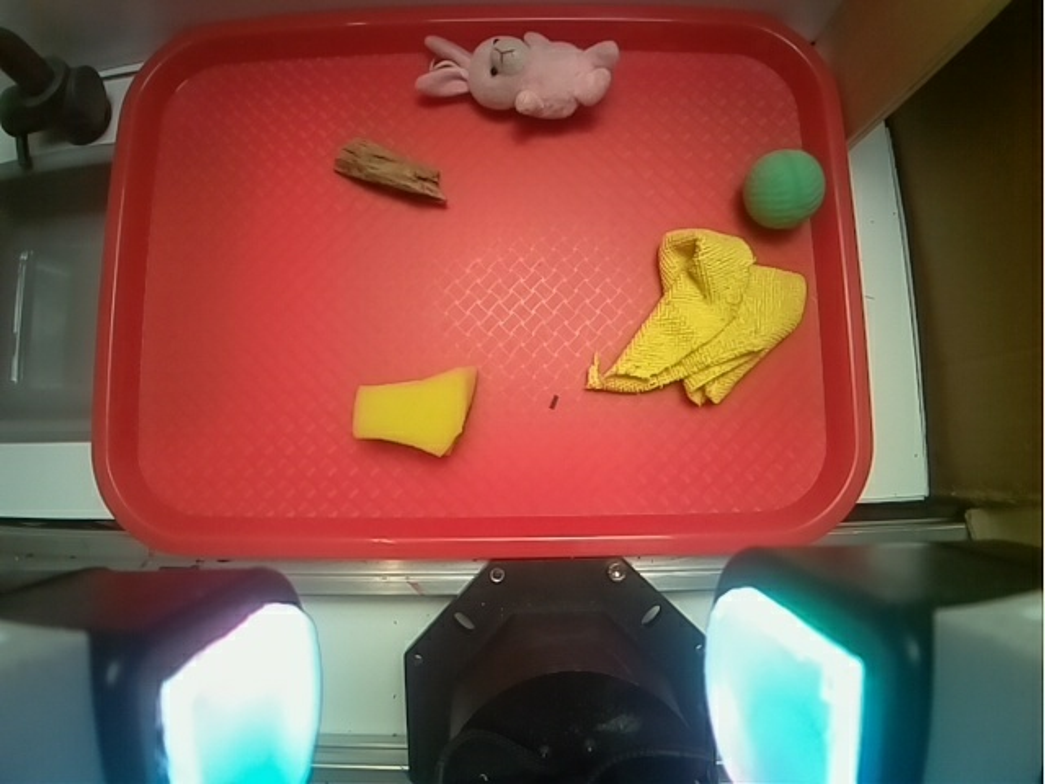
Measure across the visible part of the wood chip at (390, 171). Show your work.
Physical span ≈ 6.4 cm
Opposite edges: (338, 152), (442, 191)
Span in the image = sqrt((442 - 338)^2 + (191 - 152)^2) = 111 px
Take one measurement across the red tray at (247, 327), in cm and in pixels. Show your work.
Physical span ≈ 42.5 cm
Opposite edges: (103, 286), (858, 279)
Span in the image = sqrt((858 - 103)^2 + (286 - 279)^2) = 755 px
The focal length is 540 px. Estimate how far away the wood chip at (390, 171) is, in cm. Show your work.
Distance from the camera = focal length * physical span / span in the image = 540 * 6.4 / 111 = 31.1 cm
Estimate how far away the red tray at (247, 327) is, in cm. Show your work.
Distance from the camera = focal length * physical span / span in the image = 540 * 42.5 / 755 = 30.4 cm
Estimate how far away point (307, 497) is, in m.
0.297
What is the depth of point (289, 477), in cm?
29.8
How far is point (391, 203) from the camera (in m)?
0.307
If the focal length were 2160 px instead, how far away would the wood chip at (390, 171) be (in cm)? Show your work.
Distance from the camera = focal length * physical span / span in the image = 2160 * 6.4 / 111 = 124.5 cm
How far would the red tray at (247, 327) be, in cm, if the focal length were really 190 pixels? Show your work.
Distance from the camera = focal length * physical span / span in the image = 190 * 42.5 / 755 = 10.7 cm
